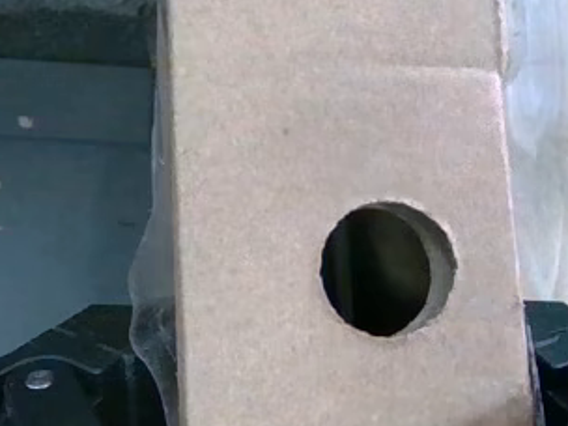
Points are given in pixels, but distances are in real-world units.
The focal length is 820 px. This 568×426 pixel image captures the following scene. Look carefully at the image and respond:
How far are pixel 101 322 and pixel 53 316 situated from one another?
315 mm

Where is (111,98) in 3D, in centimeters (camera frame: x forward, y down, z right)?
(42.4, -5.9, -8.9)

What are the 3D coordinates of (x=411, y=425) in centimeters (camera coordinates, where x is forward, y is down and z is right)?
(11.2, 2.9, 1.8)

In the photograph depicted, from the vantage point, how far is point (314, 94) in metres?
0.115

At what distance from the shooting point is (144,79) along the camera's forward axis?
42.7 cm

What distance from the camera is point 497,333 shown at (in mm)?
116

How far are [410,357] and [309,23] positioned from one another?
0.049m

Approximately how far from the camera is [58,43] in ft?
1.264

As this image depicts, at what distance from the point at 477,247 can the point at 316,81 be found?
0.033 meters

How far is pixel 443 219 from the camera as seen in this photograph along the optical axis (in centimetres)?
11.6

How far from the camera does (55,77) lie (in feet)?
1.367

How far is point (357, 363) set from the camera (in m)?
0.111

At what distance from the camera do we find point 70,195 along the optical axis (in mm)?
434

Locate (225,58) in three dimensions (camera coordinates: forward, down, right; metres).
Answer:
(0.113, -0.021, -0.008)

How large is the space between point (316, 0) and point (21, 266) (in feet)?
1.142

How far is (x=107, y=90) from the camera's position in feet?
1.390
